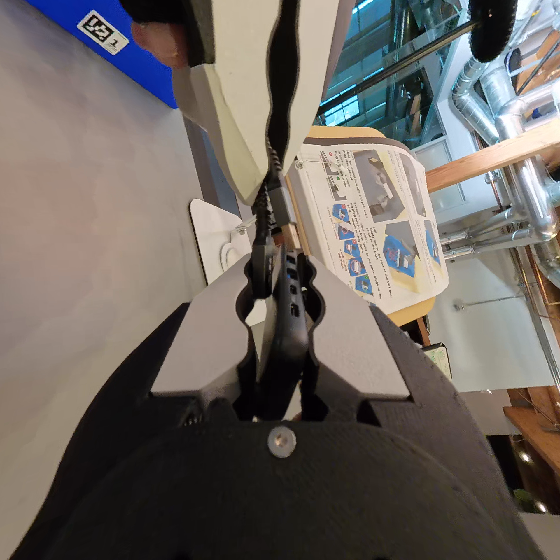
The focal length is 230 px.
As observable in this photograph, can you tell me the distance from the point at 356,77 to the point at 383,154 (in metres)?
6.047

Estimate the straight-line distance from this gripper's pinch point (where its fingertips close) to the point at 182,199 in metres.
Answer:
0.278

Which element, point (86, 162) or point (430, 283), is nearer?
point (86, 162)

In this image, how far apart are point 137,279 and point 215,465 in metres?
0.257

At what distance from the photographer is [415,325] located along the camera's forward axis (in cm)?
143.4

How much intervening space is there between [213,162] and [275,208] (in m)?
0.442

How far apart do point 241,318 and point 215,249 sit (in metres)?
0.322

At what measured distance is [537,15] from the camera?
86.74 inches

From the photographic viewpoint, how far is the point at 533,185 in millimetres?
2153

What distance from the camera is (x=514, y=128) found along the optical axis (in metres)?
2.163

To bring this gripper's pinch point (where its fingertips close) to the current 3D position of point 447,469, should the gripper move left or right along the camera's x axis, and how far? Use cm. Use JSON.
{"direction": "right", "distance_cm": 3.4}

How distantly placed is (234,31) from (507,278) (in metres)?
4.945

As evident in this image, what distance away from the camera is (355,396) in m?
0.063

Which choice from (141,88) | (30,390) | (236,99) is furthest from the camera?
(141,88)

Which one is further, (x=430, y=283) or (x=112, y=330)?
(x=430, y=283)

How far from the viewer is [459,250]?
363.7 cm

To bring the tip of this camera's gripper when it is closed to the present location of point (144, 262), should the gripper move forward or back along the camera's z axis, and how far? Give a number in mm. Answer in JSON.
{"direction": "forward", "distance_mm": 117}

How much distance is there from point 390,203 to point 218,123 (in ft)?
1.256

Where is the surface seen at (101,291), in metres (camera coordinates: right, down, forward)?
(-0.167, 0.011, 0.220)

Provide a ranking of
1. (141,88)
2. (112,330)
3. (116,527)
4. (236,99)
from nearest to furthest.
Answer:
(116,527), (236,99), (112,330), (141,88)

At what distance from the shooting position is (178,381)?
65 mm

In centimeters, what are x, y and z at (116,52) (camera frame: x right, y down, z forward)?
(-20.3, -28.2, 29.2)

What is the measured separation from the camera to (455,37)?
1277 mm

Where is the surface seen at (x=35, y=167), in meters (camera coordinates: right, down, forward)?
(-0.208, -0.096, 0.200)

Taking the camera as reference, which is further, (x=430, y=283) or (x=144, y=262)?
(x=430, y=283)

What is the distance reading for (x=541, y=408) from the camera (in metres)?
4.659

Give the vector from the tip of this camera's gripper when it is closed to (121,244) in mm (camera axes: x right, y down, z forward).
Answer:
(-169, -23, 98)
